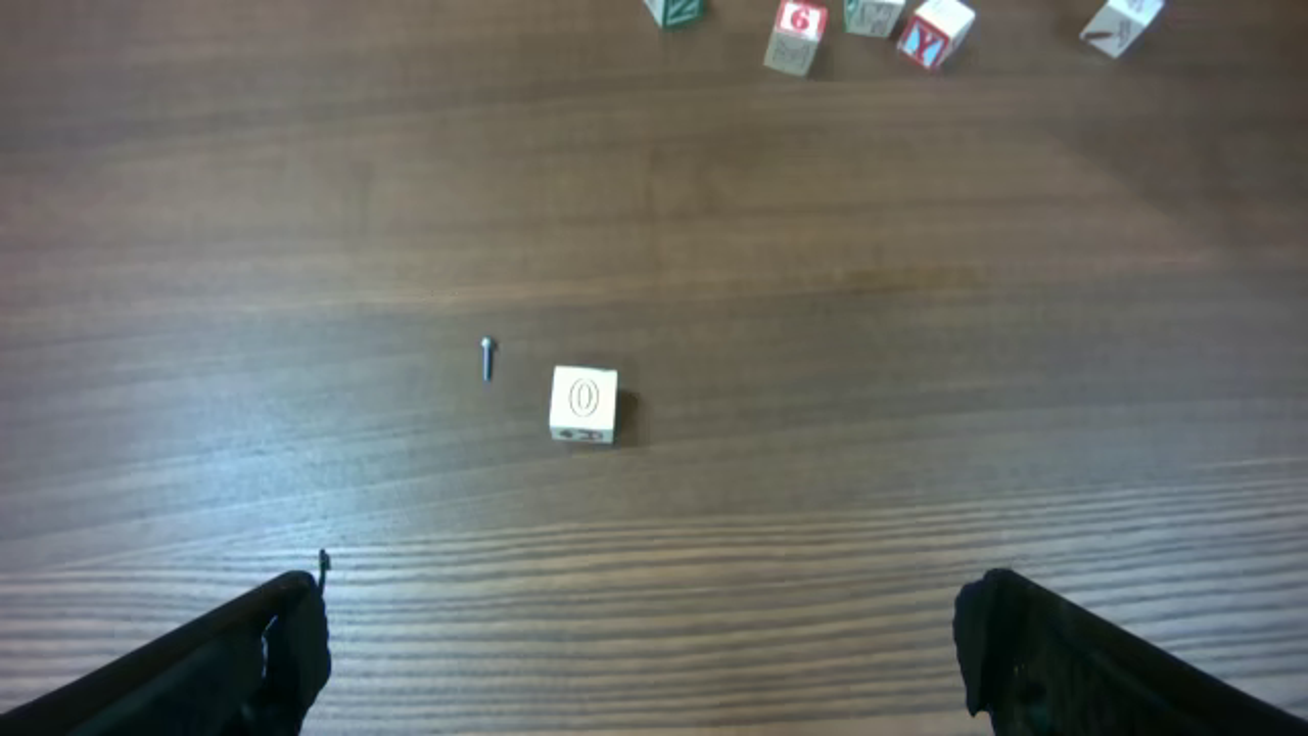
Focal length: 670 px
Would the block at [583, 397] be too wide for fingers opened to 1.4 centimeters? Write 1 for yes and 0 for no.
1

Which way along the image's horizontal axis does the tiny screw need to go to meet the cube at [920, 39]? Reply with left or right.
right

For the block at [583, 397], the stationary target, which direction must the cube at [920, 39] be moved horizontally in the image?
left

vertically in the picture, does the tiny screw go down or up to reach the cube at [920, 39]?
up

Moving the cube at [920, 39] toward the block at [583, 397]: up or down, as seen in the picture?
down

